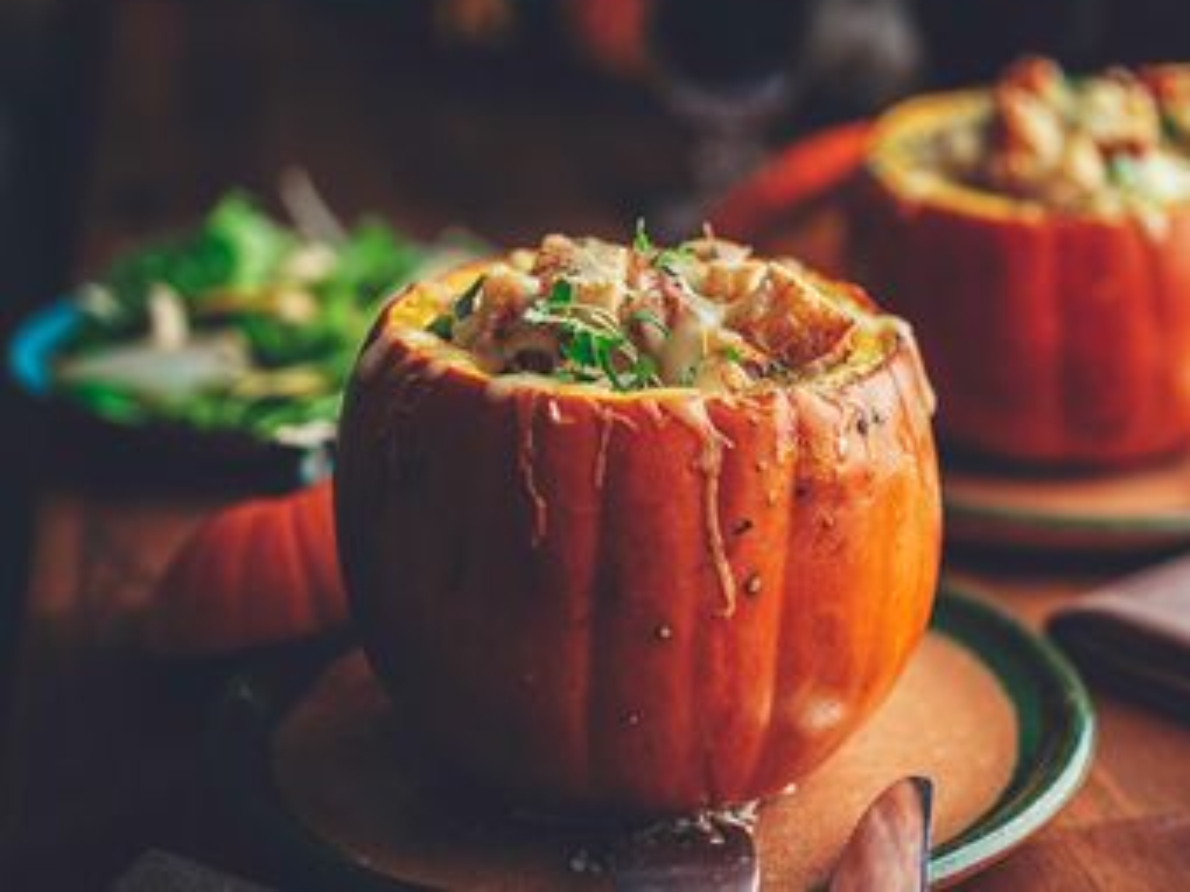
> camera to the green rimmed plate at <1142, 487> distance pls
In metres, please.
About 1.152 metres from the camera.
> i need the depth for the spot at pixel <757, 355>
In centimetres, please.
Its depth is about 89.6 centimetres.
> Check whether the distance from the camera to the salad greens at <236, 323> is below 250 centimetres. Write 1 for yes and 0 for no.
1
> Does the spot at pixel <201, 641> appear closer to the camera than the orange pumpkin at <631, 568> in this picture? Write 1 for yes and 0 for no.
0
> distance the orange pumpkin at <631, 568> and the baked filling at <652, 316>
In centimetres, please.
approx 6.9 centimetres
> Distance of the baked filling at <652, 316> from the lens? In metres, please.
Roughly 0.885 metres from the viewpoint.
